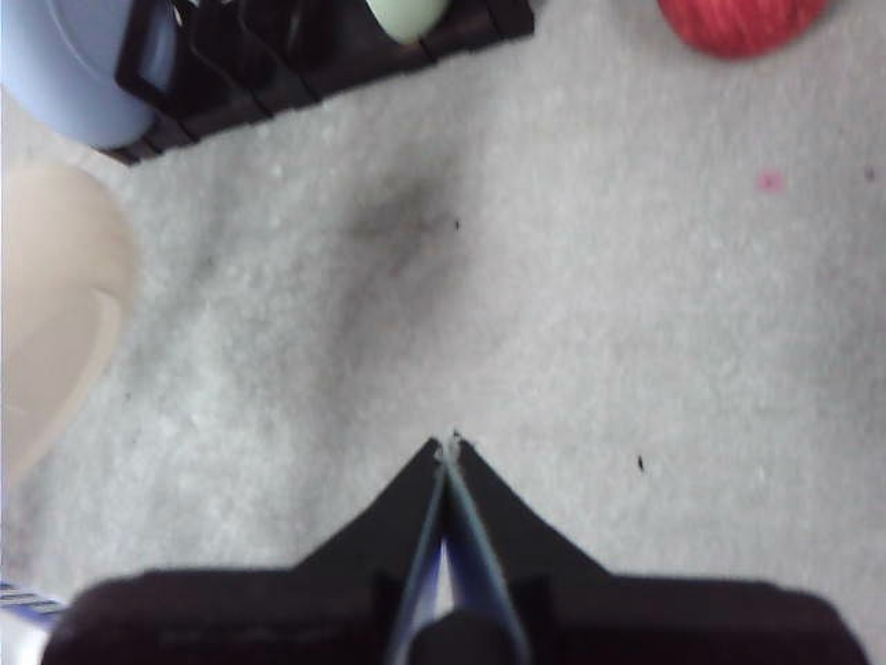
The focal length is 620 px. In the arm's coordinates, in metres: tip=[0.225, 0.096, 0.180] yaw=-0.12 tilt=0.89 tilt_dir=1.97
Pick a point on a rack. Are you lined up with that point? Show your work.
Rack: at (278, 63)
Going straight down, the gripper lands at: (670, 533)
Error right in the picture ≈ -0.210 m
Error up in the picture ≈ 0.307 m
Picture right, in the arm's axes = (cos(yaw), sin(yaw)) = (cos(-0.12), sin(-0.12)) = (0.993, -0.120)
Picture up, in the arm's axes = (-sin(yaw), cos(yaw)) = (0.120, 0.993)
Move = error right × picture right + error up × picture up = -0.210 × (0.993, -0.120) + 0.307 × (0.120, 0.993) = (-0.172, 0.330) m
Goal = tip + move = (0.225, 0.096) + (-0.172, 0.330) = (0.053, 0.426) m
Distance to move = √((-0.172)² + 0.330²) = 0.372 m
Lined up (within 0.02 m)? 0.372 ≥ 0.02, so no
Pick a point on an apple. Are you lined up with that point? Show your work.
Apple: at (741, 21)
Going straight down, the gripper lands at: (670, 533)
Error right in the picture ≈ 0.065 m
Error up in the picture ≈ 0.195 m
Picture right, in the arm's axes = (cos(yaw), sin(yaw)) = (cos(-0.12), sin(-0.12)) = (0.993, -0.120)
Picture up, in the arm's axes = (-sin(yaw), cos(yaw)) = (0.120, 0.993)
Move = error right × picture right + error up × picture up = 0.065 × (0.993, -0.120) + 0.195 × (0.120, 0.993) = (0.088, 0.186) m
Goal = tip + move = (0.225, 0.096) + (0.088, 0.186) = (0.313, 0.282) m
Distance to move = √(0.088² + 0.186²) = 0.206 m
Lined up (within 0.02 m)? 0.206 ≥ 0.02, so no
